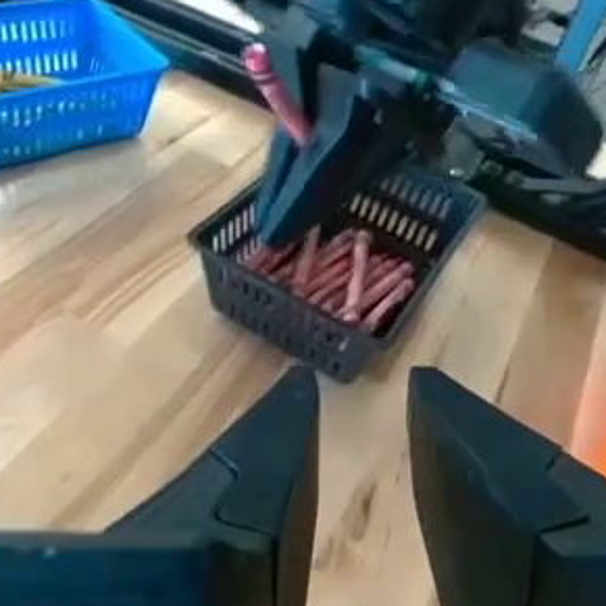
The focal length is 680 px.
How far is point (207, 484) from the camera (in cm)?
6.6
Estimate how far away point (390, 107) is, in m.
0.239
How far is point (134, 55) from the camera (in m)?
0.466
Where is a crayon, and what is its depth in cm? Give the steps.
Pixel: (257, 71)
Edge pixels: (247, 45), (304, 142)
Size in pixels = sqrt((304 - 247)^2 + (142 - 45)^2) = 113 px
True size ≈ 4.4 cm
Distance = focal length * true size / size in pixels = 680 * 4.4 / 113 = 26.5 cm
